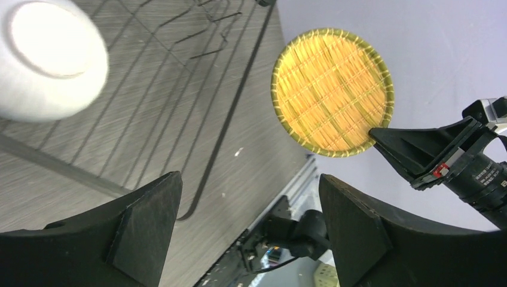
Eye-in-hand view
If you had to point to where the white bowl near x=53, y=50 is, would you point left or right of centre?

left

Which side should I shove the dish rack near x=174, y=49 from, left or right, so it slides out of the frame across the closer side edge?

right

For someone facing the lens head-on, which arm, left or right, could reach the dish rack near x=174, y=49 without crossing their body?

right

